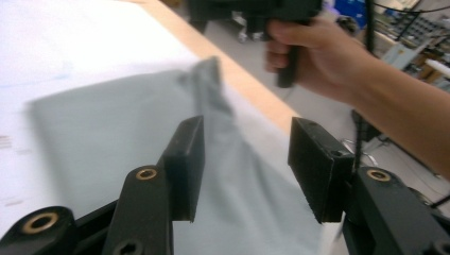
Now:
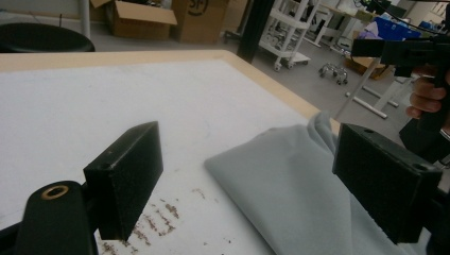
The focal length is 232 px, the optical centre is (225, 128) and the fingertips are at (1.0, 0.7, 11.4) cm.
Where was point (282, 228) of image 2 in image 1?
[91, 186]
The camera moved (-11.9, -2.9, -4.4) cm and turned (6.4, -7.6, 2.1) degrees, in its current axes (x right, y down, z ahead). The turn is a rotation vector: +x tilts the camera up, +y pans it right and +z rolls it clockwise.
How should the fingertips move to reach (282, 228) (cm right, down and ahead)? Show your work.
In image 1: (91, 186)
Lens distortion: small
Corrected for the turn = (91, 186) rotated by (-6.4, 7.6, -2.1) degrees = (128, 214)
Parallax in x = 128 - 282 = -154 px
Pixels from centre = 128 - 225 = -97 px
Depth = (focal length · move right - pixels from centre · move ahead) / parallax = (232 · (-11.9) - (-97) · (-4.4)) / (-154) = (-2760.8 - 426.8) / (-154) = -3187.6 / (-154) = 20.7 cm
Right of the camera ≈ 5.1 cm
Down from the camera ≈ 9.1 cm
Offset = (right, down, depth) - fingertips = (5.1, 9.1, 20.7) - (1.0, 0.7, 11.4) = (4.1, 8.4, 9.3) cm
Between the fingers? no
